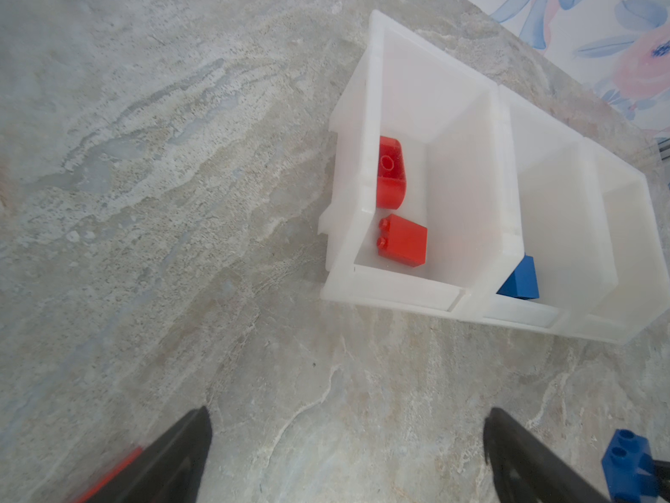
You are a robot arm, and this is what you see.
* **the spot at pixel (127, 59) z-depth:** 0.208 m
* **nearer to lens (the spot at pixel (72, 437) / the spot at pixel (82, 79)):** The spot at pixel (72, 437)
* **the spot at pixel (572, 357) depth estimate:** 0.315 m
* **depth reading for the spot at pixel (181, 327):** 0.180 m
* **camera proximity the spot at pixel (627, 304) vs the spot at pixel (485, 296):** The spot at pixel (485, 296)
* **the spot at pixel (181, 327) to the spot at pixel (627, 304) straight line:** 0.430 m
